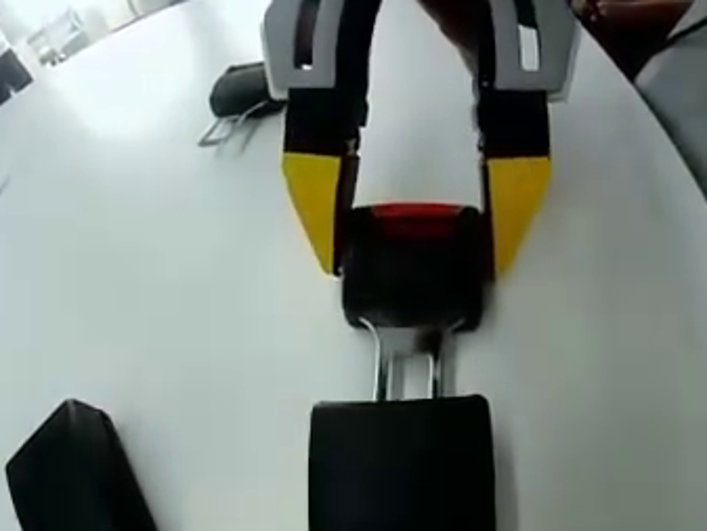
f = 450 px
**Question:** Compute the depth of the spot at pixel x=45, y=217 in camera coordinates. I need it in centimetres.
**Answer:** About 28.4 cm

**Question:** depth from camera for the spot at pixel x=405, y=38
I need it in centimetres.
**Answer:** About 32.4 cm

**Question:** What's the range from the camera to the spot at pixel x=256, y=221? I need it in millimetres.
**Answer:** About 215 mm

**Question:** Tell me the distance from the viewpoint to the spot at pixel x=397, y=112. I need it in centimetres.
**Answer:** About 25.3 cm

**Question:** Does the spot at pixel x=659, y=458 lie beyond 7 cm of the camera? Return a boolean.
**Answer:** True

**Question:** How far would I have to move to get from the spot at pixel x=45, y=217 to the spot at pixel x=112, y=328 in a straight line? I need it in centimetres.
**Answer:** About 16.6 cm

